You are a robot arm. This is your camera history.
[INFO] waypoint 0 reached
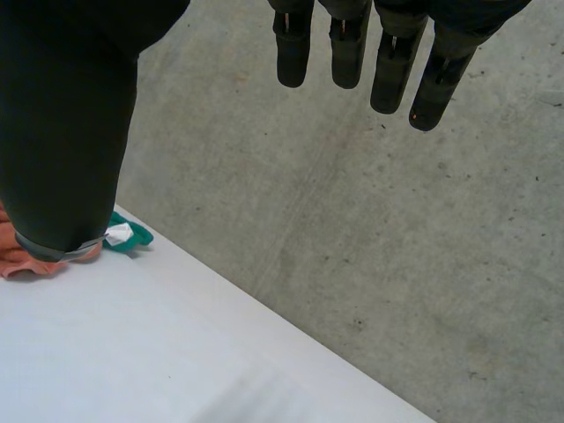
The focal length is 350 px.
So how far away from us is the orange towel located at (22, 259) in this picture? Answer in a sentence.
The orange towel located at (22, 259) sits 46.4 cm from the camera.

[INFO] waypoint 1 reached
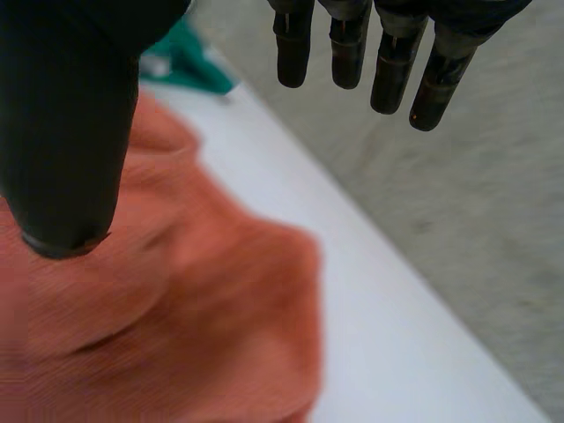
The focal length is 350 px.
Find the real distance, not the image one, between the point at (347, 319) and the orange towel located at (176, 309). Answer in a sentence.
A string stretched from the point at (347, 319) to the orange towel located at (176, 309) would measure 22.1 cm.

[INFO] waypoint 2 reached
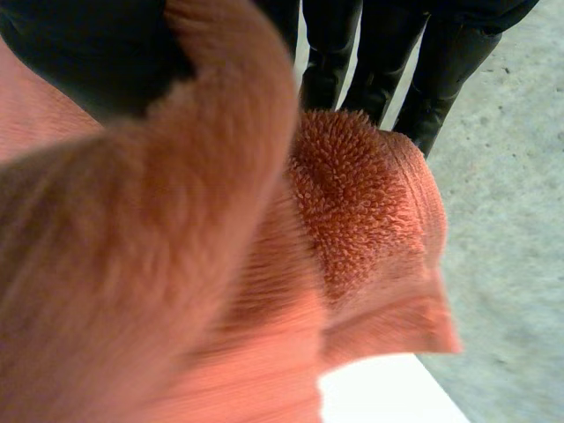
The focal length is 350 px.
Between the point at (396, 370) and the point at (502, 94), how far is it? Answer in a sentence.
The Euclidean distance from the point at (502, 94) to the point at (396, 370) measures 46.2 cm.

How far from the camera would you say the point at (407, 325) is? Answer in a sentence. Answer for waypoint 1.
Measured from the camera, the point at (407, 325) is 50.1 cm away.

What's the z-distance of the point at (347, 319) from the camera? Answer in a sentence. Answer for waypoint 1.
The range from the camera to the point at (347, 319) is 41.9 cm.

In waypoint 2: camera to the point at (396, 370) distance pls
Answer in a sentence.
The range from the camera to the point at (396, 370) is 53.9 cm.

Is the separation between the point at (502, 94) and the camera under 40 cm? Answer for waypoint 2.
no

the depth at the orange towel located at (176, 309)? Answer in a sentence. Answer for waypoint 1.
Along the camera's viewing axis, the orange towel located at (176, 309) is 28.5 cm out.

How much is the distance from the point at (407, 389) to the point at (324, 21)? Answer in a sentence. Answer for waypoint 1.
Measured in 3D, the distance from the point at (407, 389) to the point at (324, 21) is 67.2 cm.

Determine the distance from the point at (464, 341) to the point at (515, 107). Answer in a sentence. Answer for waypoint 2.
The point at (464, 341) and the point at (515, 107) are 38.5 cm apart.

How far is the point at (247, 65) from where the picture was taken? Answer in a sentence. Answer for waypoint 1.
The point at (247, 65) has a depth from the camera of 82.8 cm.

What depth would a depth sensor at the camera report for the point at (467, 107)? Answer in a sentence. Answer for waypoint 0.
Looking through the camera, the point at (467, 107) is about 60.2 cm away.

